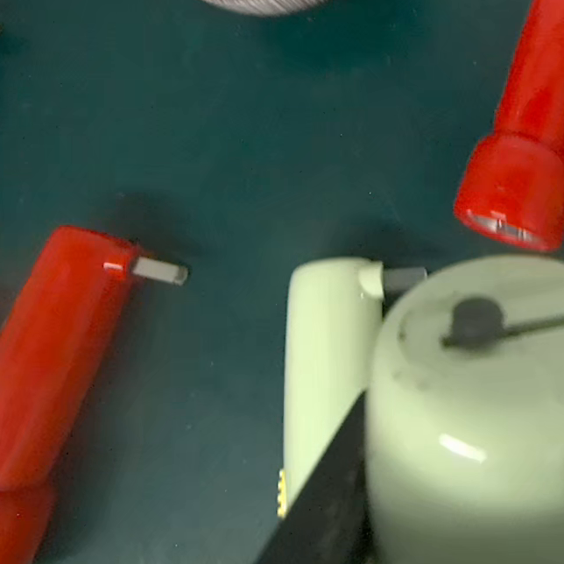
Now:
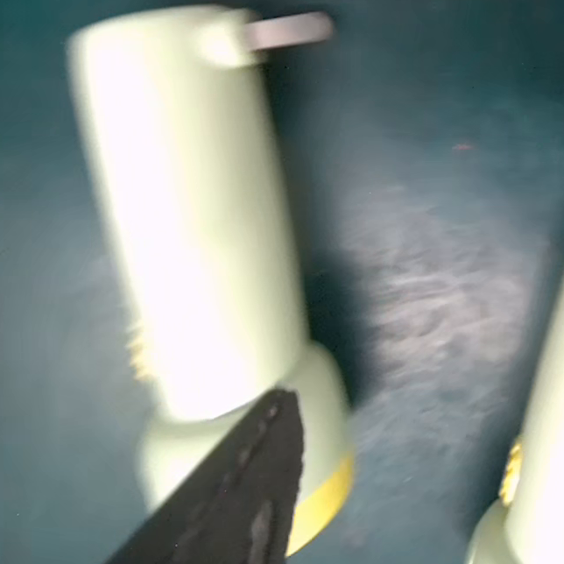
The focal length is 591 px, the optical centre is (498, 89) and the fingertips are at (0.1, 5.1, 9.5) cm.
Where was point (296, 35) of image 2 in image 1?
[408, 281]
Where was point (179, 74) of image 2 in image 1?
[345, 297]
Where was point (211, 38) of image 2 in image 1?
[366, 277]
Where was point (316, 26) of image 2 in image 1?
[420, 276]
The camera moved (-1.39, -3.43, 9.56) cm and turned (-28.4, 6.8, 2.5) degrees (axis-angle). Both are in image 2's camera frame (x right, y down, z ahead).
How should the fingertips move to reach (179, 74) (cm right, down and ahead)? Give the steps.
In image 1: (345, 297)
Lens distortion: small
Corrected for the turn = (345, 297) rotated by (28.4, -6.8, -2.5) degrees = (279, 5)
Shift in x = 279 − 179 = 100 px
Pixels from centre = 279 − 498 = -219 px
Depth = (focal length × move right − pixels from centre × move ahead) / shift = (591 × (-1.39) − (-219) × 9.56) / 100 = (-821.49 − (-2093.64)) / 100 = 1272.15 / 100 = 12.7 cm
Right of the camera = (x − centre x) × depth / focal length = (179 − 498) × 12.7 / 591 = -6.9 cm
Down from the camera = (y − centre y) × depth / focal length = (74 − 89) × 12.7 / 591 = -0.3 cm
Offset = (right, down, depth) − fingertips = (-6.9, -0.3, 12.7) − (0.1, 5.1, 9.5) = (-7.0, -5.4, 3.2) cm
Between the fingers? no
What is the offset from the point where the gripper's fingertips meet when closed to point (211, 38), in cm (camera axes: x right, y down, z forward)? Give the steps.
In image 1: (366, 277)
Lens distortion: small
Corrected for the turn = (366, 277) rotated by (28.4, -6.8, -2.5) degrees = (296, -15)
Shift in x = 296 − 211 = 85 px
Pixels from centre = 296 − 498 = -202 px
Depth = (focal length × move right − pixels from centre × move ahead) / shift = (591 × (-1.39) − (-202) × 9.56) / 85 = (-821.49 − (-1931.12)) / 85 = 1109.63 / 85 = 13.1 cm
Right of the camera = (x − centre x) × depth / focal length = (211 − 498) × 13.1 / 591 = -6.4 cm
Down from the camera = (y − centre y) × depth / focal length = (38 − 89) × 13.1 / 591 = -1.1 cm
Offset = (right, down, depth) − fingertips = (-6.4, -1.1, 13.1) − (0.1, 5.1, 9.5) = (-6.5, -6.2, 3.6) cm
Between the fingers? no
